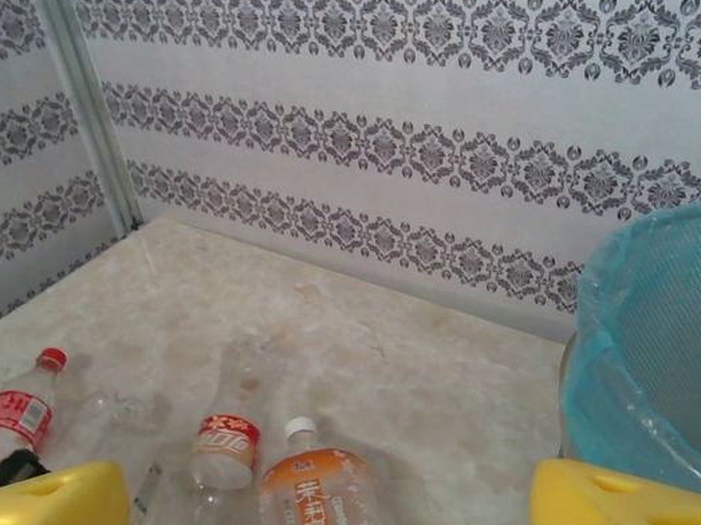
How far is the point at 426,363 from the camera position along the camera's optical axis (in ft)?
2.05

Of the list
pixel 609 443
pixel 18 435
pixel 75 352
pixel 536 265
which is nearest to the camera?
pixel 609 443

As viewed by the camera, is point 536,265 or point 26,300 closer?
point 536,265

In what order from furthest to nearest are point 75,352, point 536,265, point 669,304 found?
point 75,352
point 536,265
point 669,304

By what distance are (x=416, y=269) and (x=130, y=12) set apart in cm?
52.5

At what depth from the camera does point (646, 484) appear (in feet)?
0.26

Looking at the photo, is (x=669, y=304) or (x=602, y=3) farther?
(x=602, y=3)

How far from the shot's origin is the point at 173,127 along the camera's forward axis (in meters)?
0.80

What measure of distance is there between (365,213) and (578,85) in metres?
0.30

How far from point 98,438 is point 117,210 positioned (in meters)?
0.50

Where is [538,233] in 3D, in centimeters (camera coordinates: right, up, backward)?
(21.0, 3.2, -60.3)

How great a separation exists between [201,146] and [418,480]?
563mm

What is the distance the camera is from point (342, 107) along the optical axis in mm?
640

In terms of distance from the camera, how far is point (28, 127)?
0.78 m

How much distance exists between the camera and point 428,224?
0.67 meters

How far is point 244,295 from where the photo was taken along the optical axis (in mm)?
747

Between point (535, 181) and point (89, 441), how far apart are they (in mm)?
559

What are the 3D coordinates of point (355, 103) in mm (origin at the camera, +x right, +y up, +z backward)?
(6, 186, -628)

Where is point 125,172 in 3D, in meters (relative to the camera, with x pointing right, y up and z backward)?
(-0.396, 0.159, -0.915)

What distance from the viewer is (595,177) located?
540mm

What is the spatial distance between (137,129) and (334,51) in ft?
1.32

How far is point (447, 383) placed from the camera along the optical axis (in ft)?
1.96

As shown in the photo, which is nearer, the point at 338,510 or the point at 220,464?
the point at 338,510
